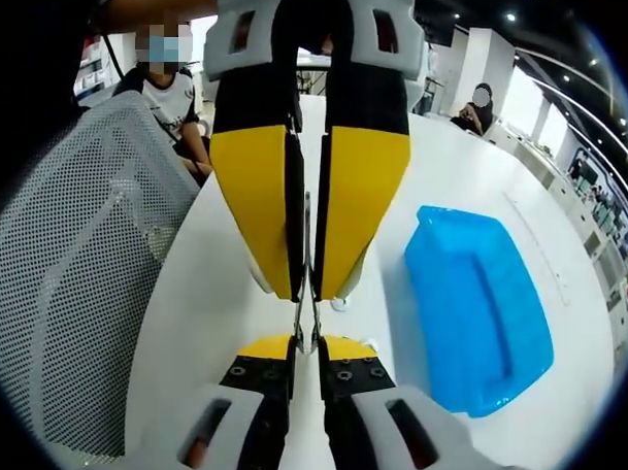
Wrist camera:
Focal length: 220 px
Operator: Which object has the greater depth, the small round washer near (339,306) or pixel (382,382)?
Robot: Probably the small round washer near (339,306).
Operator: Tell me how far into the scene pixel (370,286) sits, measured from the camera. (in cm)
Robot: Somewhere near 17.4 centimetres.
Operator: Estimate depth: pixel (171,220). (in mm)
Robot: It's 213 millimetres away.
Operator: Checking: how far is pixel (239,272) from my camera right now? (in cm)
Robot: About 17.0 centimetres.
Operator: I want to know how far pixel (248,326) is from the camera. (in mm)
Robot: Looks like 141 millimetres.
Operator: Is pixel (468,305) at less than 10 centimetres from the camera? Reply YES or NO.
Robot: NO
